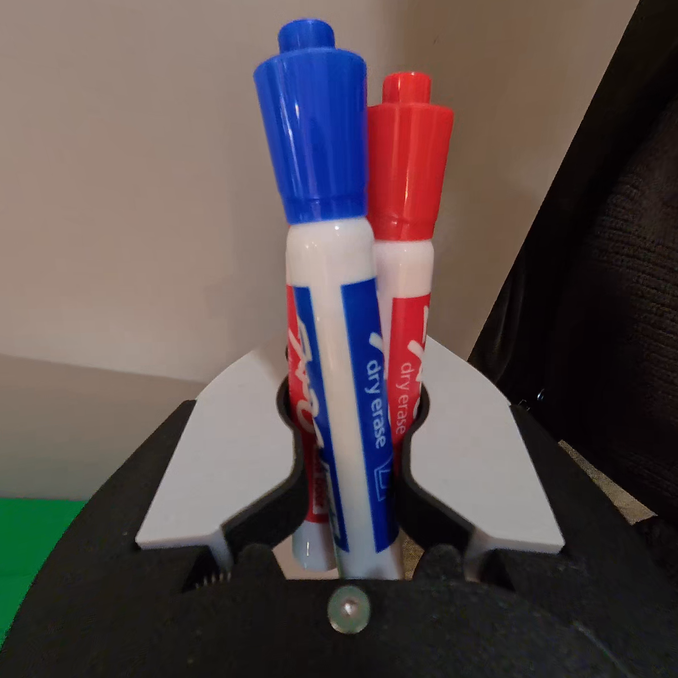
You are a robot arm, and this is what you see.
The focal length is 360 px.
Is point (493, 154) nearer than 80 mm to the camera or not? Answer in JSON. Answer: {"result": false}
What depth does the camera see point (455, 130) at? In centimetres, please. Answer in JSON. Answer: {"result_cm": 17.8}
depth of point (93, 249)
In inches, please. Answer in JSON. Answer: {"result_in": 6.6}
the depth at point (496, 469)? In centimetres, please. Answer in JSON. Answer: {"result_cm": 7.2}
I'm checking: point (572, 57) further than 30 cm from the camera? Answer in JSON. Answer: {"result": false}
